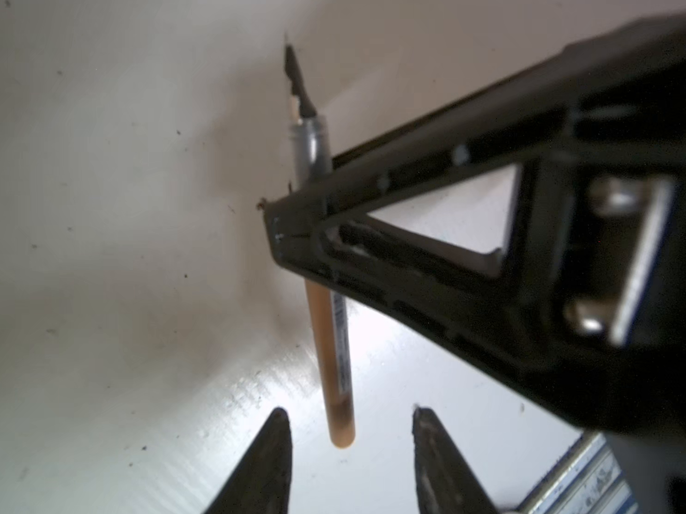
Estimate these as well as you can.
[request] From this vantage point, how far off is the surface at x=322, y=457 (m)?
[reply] ~0.145m
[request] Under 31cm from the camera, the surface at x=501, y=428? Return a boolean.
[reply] True
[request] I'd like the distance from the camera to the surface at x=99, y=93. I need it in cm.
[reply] ~10.7cm
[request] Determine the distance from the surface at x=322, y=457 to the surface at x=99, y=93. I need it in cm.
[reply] ~16.1cm
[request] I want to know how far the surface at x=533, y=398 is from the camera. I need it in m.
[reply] ~0.059m
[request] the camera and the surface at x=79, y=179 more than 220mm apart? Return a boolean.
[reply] False
